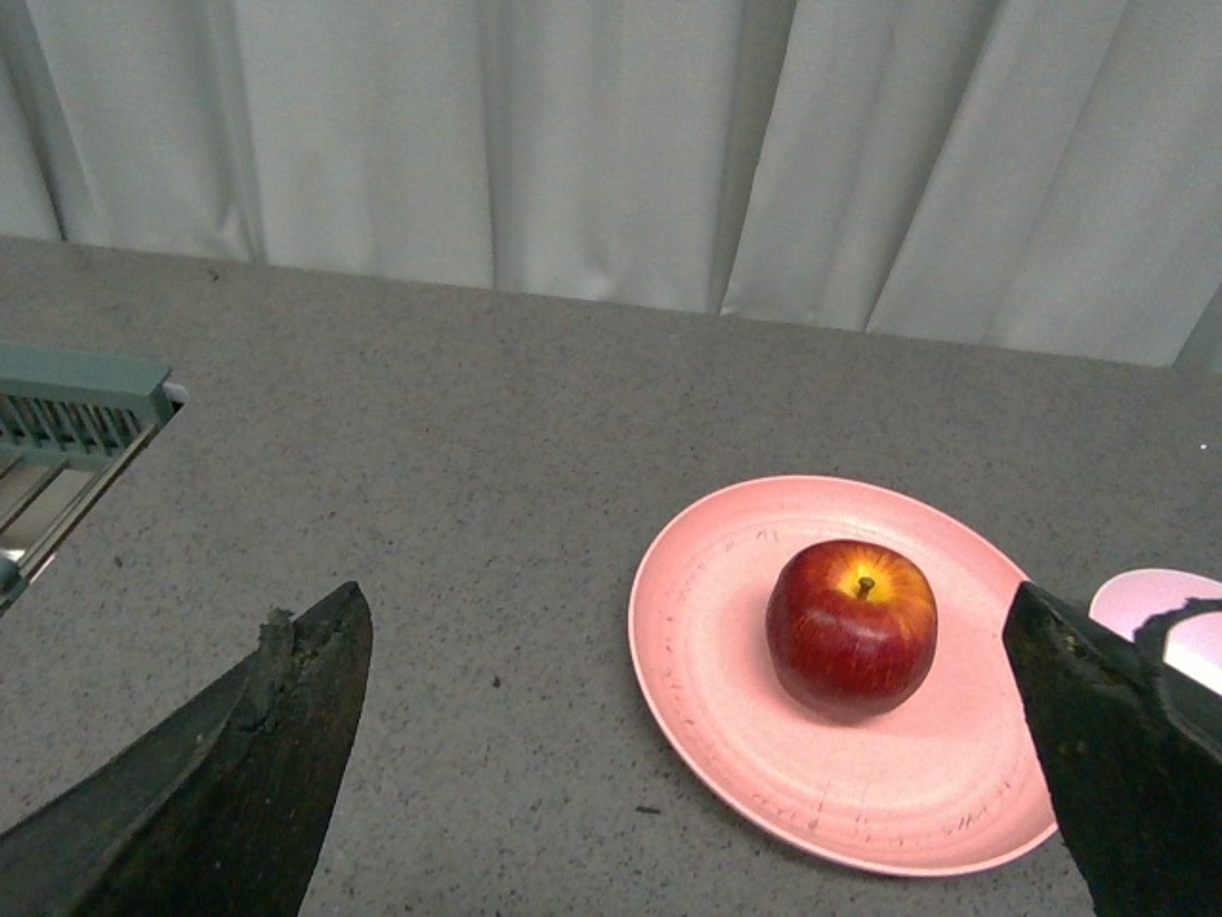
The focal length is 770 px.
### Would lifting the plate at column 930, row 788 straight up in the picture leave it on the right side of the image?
yes

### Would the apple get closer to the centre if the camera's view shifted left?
no

